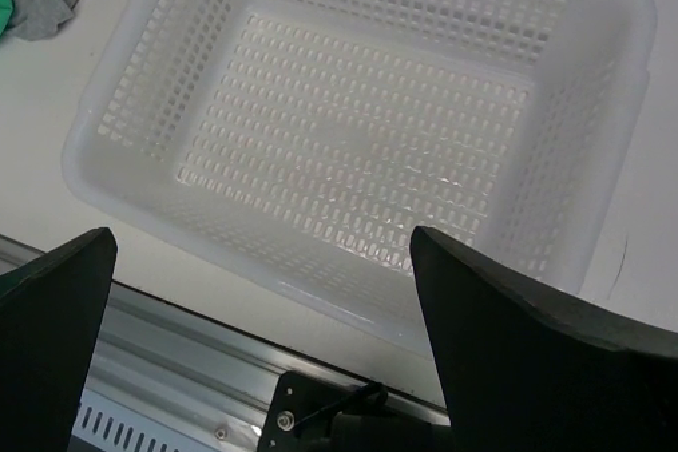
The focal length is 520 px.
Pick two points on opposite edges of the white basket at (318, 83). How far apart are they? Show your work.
Physical size ≈ 35.0 cm
Edges: (118, 29), (610, 193)
Size in pixels = √((610 - 118)² + (193 - 29)²) = 519 px
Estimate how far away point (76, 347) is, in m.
0.12
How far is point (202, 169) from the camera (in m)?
0.47
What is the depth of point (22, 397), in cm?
9.5
